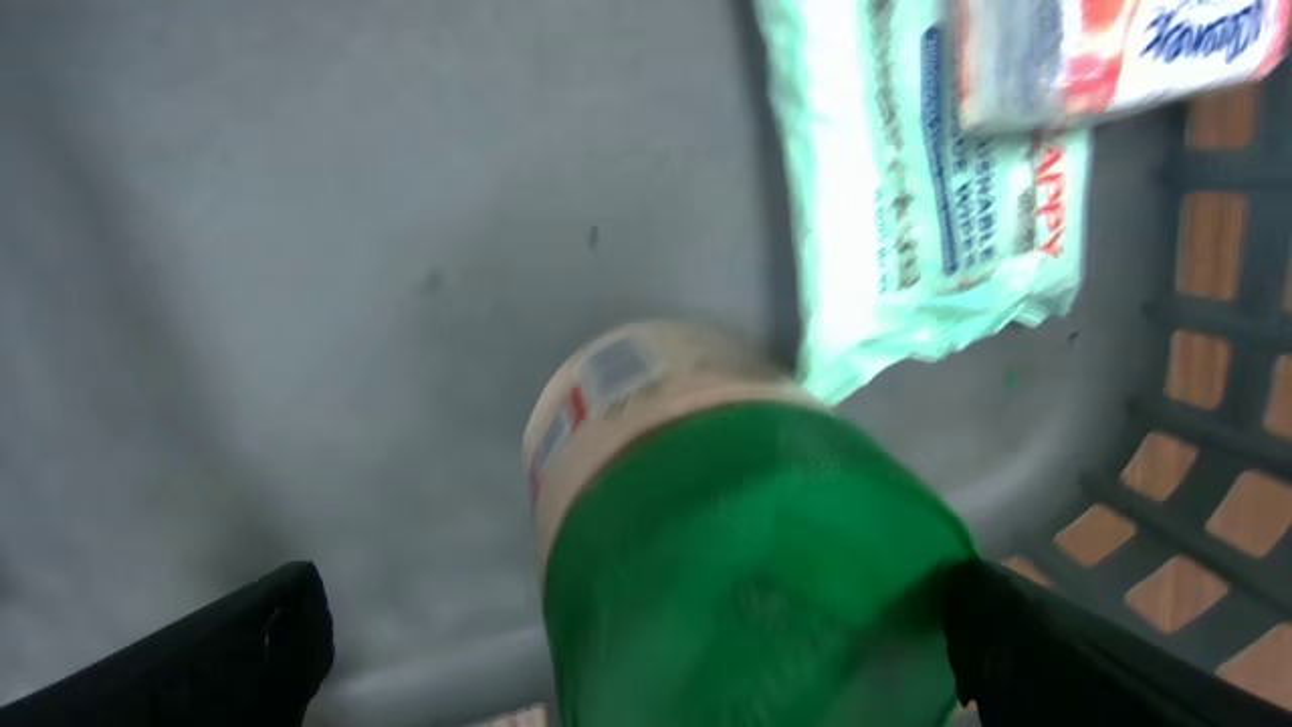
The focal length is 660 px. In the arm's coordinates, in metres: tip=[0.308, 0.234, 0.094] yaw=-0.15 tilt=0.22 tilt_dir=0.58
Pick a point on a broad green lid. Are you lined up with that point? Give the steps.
Broad green lid: at (756, 548)
Spot straight below the gripper: (641, 596)
Gap right in the image ≈ 0.013 m
Gap up in the image ≈ 0.014 m
Image right, in the arm's axes = (cos(yaw), sin(yaw)) = (cos(-0.15), sin(-0.15)) = (0.989, -0.149)
Image up, in the arm's axes = (-sin(yaw), cos(yaw)) = (0.149, 0.989)
Move = gap right × image right + gap up × image up = 0.013 × (0.989, -0.149) + 0.014 × (0.149, 0.989) = (0.015, 0.012) m
New position = tip + move = (0.308, 0.234) + (0.015, 0.012) = (0.323, 0.246) m
Distance to move = √(0.015² + 0.012²) = 0.019 m
Lined up (within 0.02 m)? 0.019 < 0.02, so yes
